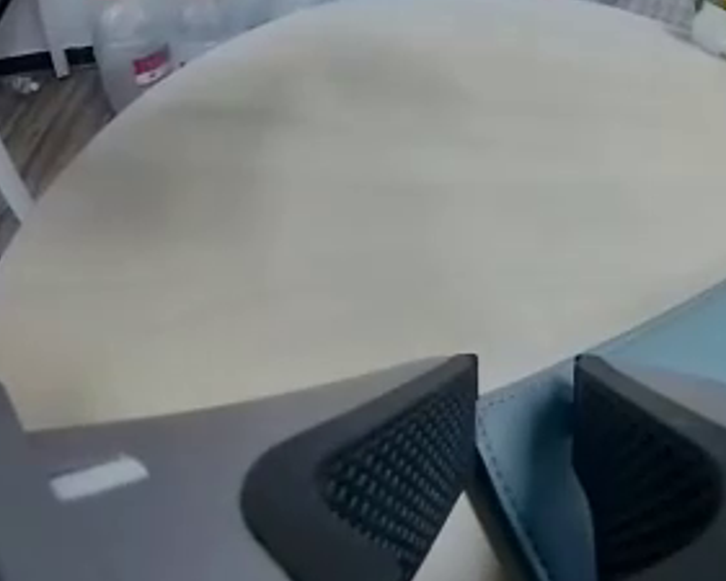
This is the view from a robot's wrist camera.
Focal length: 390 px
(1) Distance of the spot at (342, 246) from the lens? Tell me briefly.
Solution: The depth is 155 millimeters.
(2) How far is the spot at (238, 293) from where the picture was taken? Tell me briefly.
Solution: It's about 145 millimeters away.
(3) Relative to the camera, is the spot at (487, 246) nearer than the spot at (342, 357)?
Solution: no
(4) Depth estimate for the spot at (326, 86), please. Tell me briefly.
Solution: Approximately 217 millimeters.
